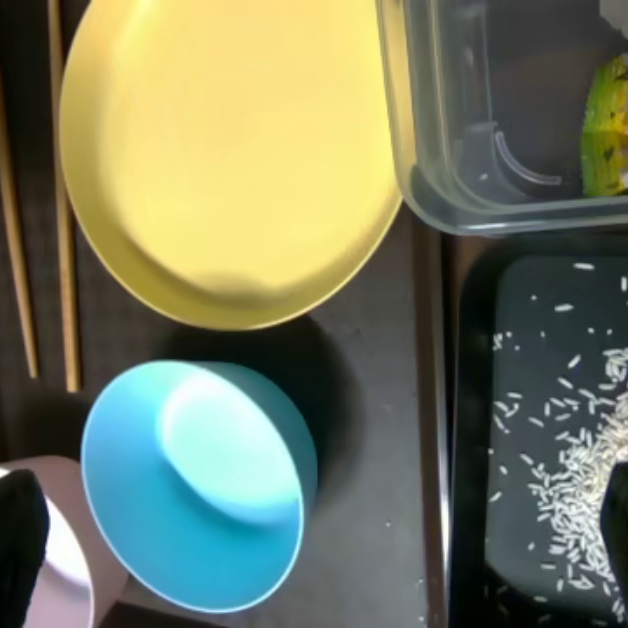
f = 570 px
[request] Say how far the tool tip is from the black tray located at (498, 574).
A) 20 cm B) 87 cm C) 42 cm D) 182 cm
[reply] A)
[request] Moving forward 8 cm along where it's aimed, does the hand stay short of the light blue bowl located at (199, 459)?
A) No B) Yes
[reply] B)
[request] What lateral offset separates the light blue bowl located at (199, 459) from the gripper's fingertips?
A) right: 6 cm B) left: 6 cm
[reply] B)
